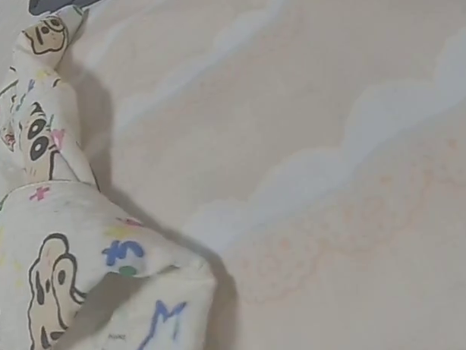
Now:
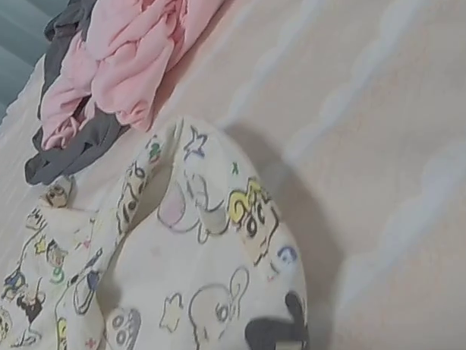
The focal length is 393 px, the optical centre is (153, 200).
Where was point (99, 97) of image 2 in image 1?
out of view
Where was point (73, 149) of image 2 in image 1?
out of view
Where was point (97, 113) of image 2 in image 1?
out of view
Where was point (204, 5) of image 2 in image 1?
out of view
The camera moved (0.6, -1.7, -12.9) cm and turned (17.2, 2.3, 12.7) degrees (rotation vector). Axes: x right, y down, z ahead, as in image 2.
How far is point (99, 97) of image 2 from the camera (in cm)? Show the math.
Match in image 1: out of view, so can't triangulate
Estimated depth: about 35.4 cm
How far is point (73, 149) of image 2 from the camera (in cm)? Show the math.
Match in image 1: out of view, so can't triangulate
Estimated depth: about 44.5 cm
